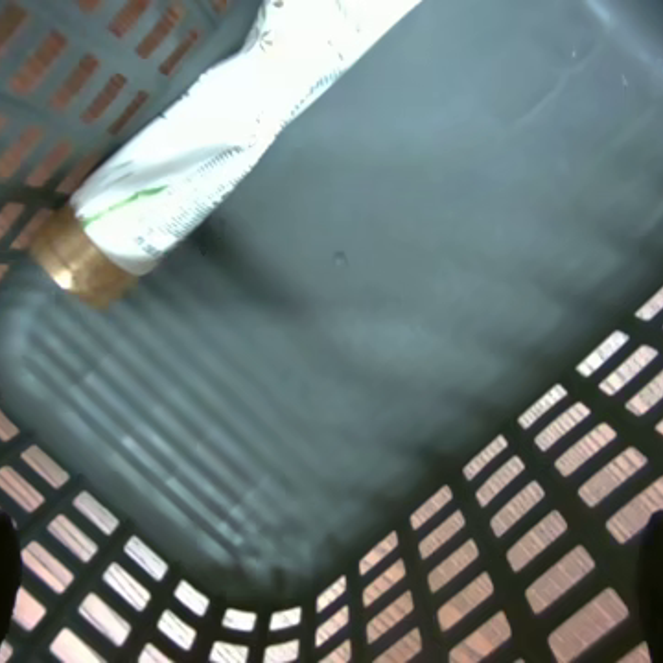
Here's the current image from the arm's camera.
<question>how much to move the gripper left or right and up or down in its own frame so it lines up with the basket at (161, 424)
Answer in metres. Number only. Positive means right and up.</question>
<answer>-0.083, -0.114</answer>
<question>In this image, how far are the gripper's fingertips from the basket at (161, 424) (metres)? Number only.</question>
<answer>0.241</answer>
